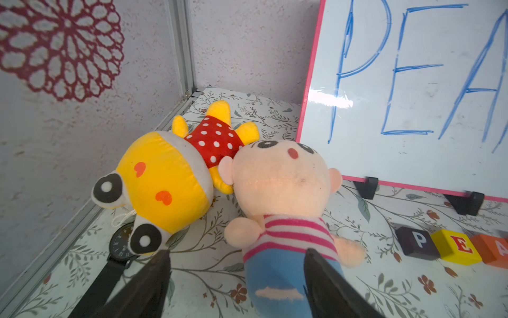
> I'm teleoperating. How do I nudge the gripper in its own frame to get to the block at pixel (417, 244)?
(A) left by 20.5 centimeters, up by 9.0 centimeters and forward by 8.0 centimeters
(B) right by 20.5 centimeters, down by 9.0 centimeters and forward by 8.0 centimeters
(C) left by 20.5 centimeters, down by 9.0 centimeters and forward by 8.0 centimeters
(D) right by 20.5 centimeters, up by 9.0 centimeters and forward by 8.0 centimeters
(B)
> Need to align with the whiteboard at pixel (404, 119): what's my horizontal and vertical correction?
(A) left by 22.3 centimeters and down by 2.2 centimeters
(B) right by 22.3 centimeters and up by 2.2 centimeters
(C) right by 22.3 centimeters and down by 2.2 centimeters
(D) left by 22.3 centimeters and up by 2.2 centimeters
(B)
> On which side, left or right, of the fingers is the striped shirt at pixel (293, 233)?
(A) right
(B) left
(A)
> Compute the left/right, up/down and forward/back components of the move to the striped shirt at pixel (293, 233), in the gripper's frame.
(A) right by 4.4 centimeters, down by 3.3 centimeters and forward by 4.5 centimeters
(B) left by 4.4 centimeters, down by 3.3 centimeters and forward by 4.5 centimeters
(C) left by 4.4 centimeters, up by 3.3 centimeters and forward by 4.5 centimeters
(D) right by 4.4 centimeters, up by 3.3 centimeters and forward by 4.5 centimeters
(A)
